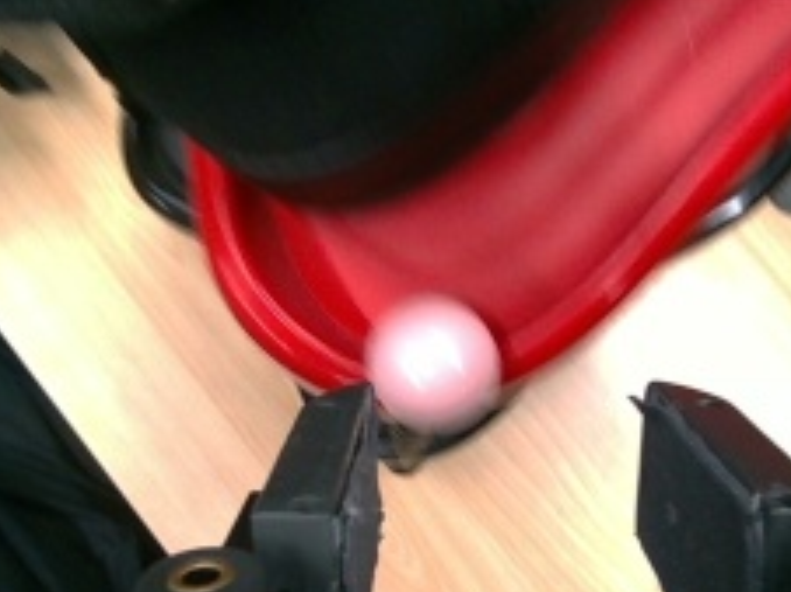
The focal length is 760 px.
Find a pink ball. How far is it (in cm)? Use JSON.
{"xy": [428, 345], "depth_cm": 17.2}
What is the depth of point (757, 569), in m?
0.07
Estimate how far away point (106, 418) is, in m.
0.51
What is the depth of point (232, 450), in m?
0.51
